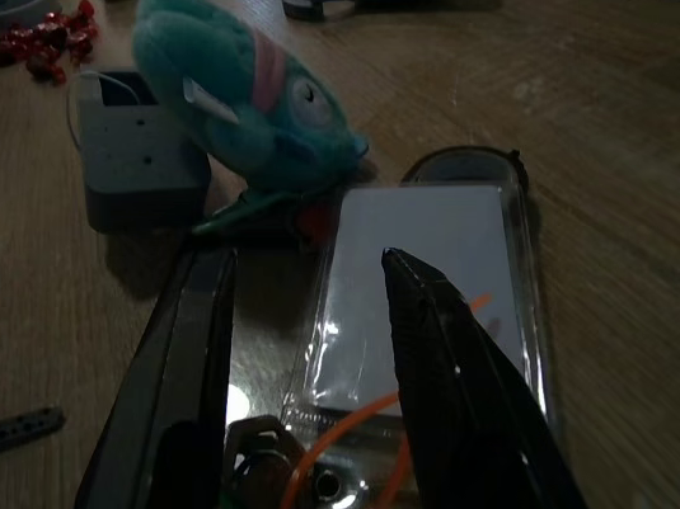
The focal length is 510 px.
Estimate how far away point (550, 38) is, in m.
0.300
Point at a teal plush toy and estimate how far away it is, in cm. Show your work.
Pixel: (247, 92)
Edge pixels: (215, 5), (290, 208)
Size in the image = sqrt((290 - 215)**2 + (208 - 5)**2) = 216 px
True size ~ 8.4 cm
Distance from the camera = focal length * true size / size in the image = 510 * 8.4 / 216 = 19.8 cm
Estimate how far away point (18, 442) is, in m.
0.166
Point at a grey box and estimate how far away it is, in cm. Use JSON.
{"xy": [132, 156], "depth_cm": 20.8}
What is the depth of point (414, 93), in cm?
28.1
